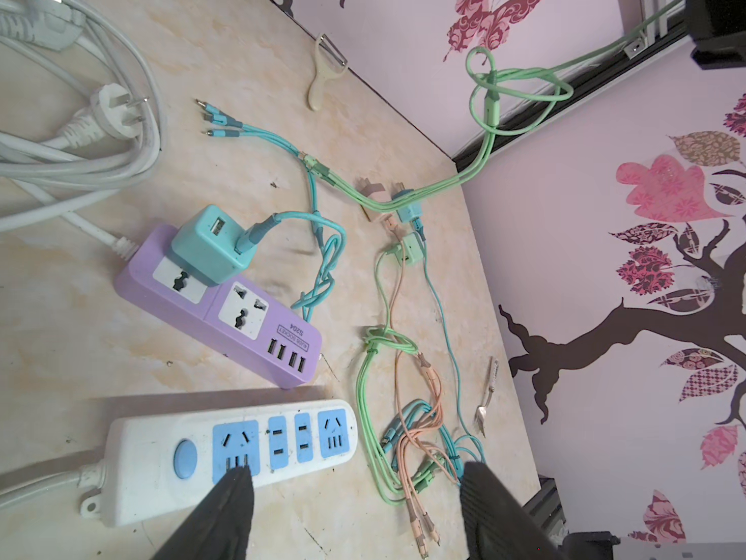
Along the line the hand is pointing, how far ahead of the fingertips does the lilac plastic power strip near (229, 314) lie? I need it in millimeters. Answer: 161 mm.
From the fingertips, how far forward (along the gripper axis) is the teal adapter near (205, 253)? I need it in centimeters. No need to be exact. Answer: 14 cm.
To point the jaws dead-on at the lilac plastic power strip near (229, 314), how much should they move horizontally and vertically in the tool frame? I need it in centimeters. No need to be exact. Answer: 9 cm left, then 4 cm down.
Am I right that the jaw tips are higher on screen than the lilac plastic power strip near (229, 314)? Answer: No.
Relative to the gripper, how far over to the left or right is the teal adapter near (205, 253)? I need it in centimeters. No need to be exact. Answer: 9 cm left.
